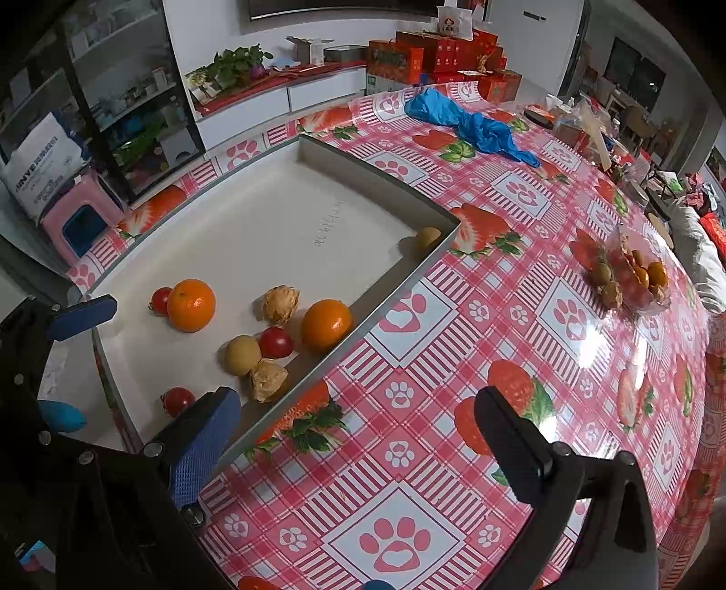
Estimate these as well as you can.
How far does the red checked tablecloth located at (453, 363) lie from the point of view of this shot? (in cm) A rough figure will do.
Roughly 19 cm.

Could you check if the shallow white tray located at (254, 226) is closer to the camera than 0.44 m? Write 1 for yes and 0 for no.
1

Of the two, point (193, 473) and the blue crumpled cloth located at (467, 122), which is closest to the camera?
Point (193, 473) is closer.

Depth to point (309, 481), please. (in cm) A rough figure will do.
Maybe 16 cm.

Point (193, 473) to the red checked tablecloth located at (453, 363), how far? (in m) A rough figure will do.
Best guess: 0.18 m.

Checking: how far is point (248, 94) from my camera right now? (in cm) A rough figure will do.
106 cm, roughly.

